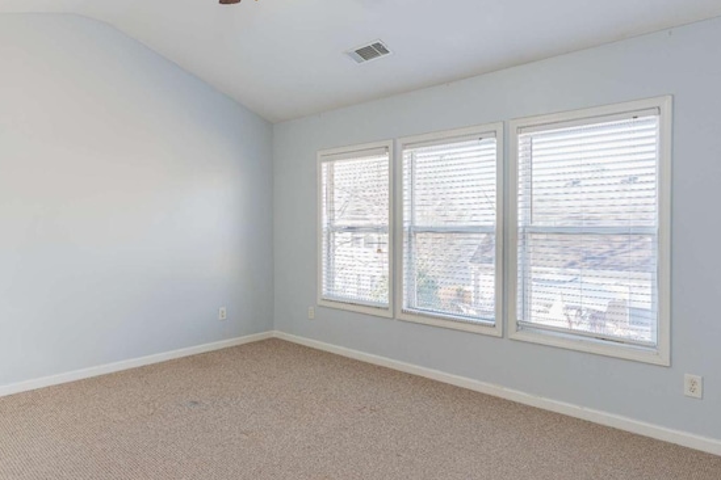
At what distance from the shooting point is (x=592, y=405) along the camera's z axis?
3.09 m

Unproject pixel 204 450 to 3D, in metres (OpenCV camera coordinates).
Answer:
(-0.88, 1.18, 2.63)

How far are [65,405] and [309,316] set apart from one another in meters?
2.31

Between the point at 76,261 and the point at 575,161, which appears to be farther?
the point at 76,261

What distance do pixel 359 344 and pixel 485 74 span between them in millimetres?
2613

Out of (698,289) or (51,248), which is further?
(51,248)

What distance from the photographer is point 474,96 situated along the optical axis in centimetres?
361

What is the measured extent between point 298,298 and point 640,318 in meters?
3.20

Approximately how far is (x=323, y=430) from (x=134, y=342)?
2190 mm

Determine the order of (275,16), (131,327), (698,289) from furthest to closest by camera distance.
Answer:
1. (131,327)
2. (275,16)
3. (698,289)

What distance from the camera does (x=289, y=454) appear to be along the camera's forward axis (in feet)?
8.56

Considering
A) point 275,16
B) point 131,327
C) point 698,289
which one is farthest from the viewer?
point 131,327

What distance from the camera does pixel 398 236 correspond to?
417 centimetres

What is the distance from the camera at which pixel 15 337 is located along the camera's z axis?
11.4ft

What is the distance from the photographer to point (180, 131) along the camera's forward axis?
4449 mm

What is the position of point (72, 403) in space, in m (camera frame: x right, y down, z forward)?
(-2.04, 1.16, 3.30)

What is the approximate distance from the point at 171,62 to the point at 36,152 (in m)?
1.47

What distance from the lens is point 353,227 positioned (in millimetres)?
4581

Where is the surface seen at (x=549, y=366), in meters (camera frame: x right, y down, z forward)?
(1.30, 0.87, 3.28)

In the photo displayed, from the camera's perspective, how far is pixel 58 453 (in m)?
2.56

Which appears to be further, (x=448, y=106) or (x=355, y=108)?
(x=355, y=108)

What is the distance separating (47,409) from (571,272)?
3677 mm

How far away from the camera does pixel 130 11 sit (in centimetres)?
367
